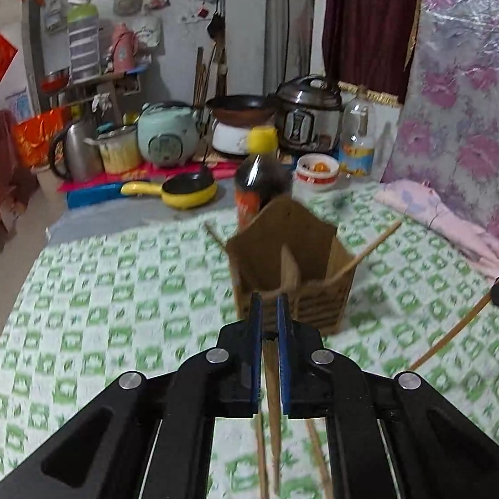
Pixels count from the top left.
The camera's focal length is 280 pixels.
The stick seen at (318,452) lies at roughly two hundred forty-three millimetres from the camera.
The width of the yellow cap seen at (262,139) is thirty-seven millimetres.
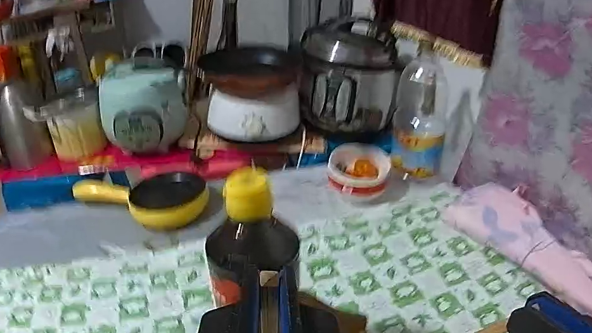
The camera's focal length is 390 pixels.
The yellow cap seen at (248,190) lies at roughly two hundred seventy-five millimetres from the camera.
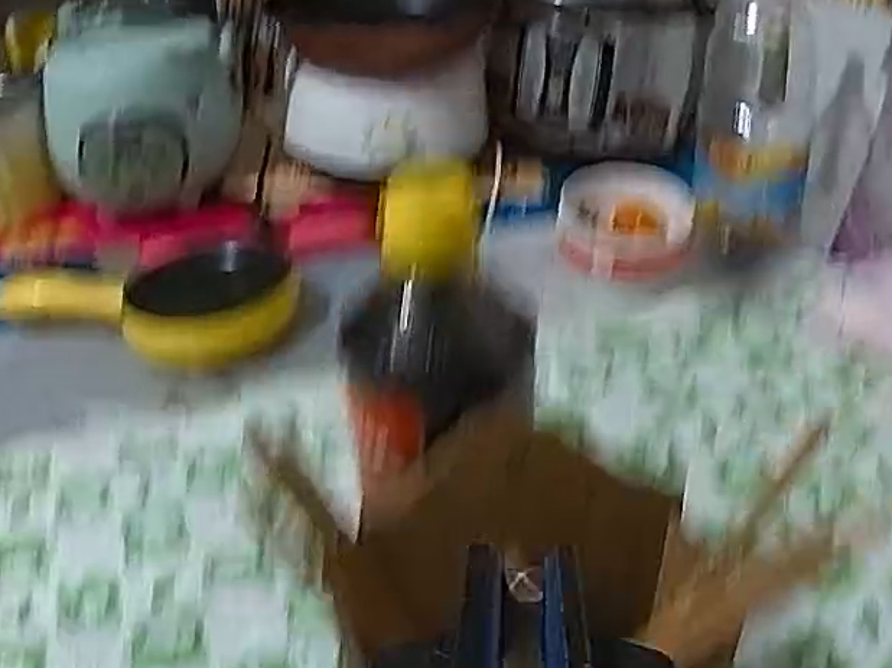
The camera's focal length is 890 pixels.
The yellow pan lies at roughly six hundred eighty-nine millimetres from the camera.
